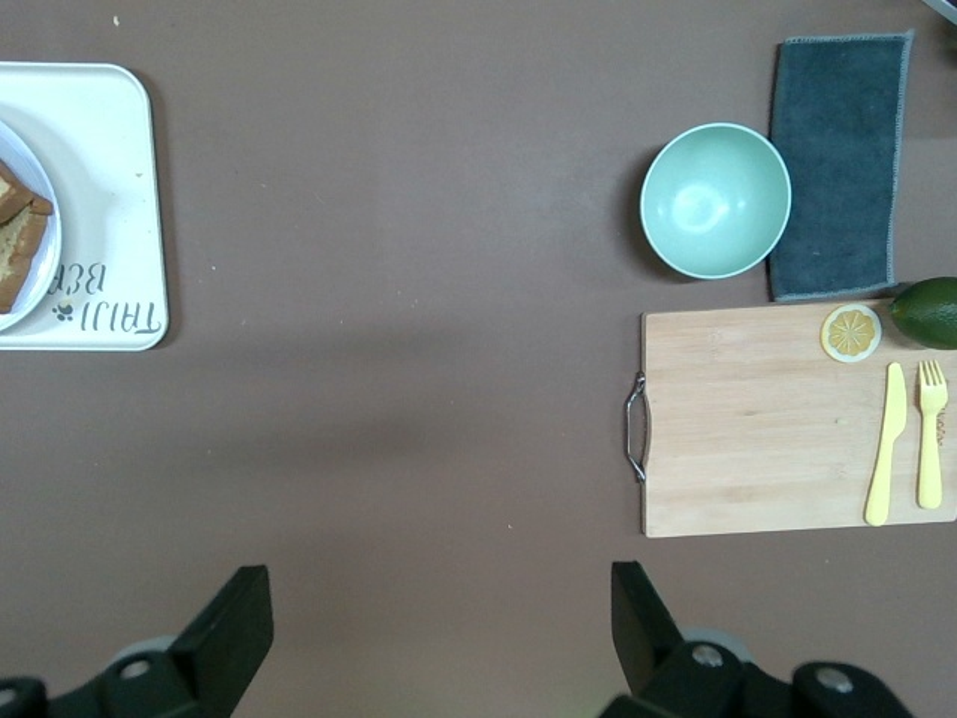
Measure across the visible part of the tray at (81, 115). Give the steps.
Real span ≈ 26.8 cm
Edge pixels: (84, 65), (84, 349)
Span in pixels = 349 − 65 = 284 px
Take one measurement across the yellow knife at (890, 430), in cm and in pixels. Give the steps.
Real span ≈ 16.8 cm
Edge pixels: (876, 526), (900, 366)
Span in pixels = √((900 − 876)² + (526 − 366)²) = 162 px
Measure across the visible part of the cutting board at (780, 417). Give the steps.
Real span ≈ 28.6 cm
Edge pixels: (635, 422), (919, 414)
Span in pixels = √((919 − 635)² + (422 − 414)²) = 284 px
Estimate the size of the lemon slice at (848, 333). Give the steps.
Real span ≈ 5.9 cm
Edge pixels: (821, 333), (881, 333)
Span in pixels = 881 − 821 = 60 px
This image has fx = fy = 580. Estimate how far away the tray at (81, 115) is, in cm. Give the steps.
Depth = focal length × real span ÷ span in pixels = 580 × 26.8 ÷ 284 = 54.7 cm
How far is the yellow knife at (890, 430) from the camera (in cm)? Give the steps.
Depth = focal length × real span ÷ span in pixels = 580 × 16.8 ÷ 162 = 60.1 cm
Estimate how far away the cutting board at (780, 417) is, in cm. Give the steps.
Depth = focal length × real span ÷ span in pixels = 580 × 28.6 ÷ 284 = 58.4 cm
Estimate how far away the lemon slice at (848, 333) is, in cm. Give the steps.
Depth = focal length × real span ÷ span in pixels = 580 × 5.9 ÷ 60 = 57.0 cm
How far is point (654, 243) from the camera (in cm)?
52.1
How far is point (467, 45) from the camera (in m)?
0.53
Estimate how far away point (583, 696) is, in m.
0.65
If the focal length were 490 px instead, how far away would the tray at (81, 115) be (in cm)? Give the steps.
Depth = focal length × real span ÷ span in pixels = 490 × 26.8 ÷ 284 = 46.2 cm
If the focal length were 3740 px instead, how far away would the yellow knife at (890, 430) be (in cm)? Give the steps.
Depth = focal length × real span ÷ span in pixels = 3740 × 16.8 ÷ 162 = 387.9 cm
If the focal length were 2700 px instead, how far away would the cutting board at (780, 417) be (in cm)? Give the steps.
Depth = focal length × real span ÷ span in pixels = 2700 × 28.6 ÷ 284 = 271.9 cm
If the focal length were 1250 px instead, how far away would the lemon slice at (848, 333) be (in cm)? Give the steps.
Depth = focal length × real span ÷ span in pixels = 1250 × 5.9 ÷ 60 = 122.9 cm
